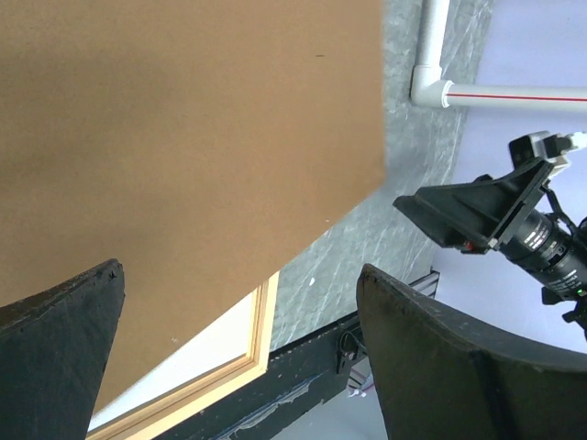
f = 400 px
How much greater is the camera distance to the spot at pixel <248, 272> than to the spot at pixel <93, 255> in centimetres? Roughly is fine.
10

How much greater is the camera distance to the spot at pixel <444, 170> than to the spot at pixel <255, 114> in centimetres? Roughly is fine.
43

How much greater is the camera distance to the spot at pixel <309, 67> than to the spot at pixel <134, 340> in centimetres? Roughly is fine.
6

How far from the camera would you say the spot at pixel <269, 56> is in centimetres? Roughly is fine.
30

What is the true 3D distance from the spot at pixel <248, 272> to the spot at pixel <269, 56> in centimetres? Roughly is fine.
18

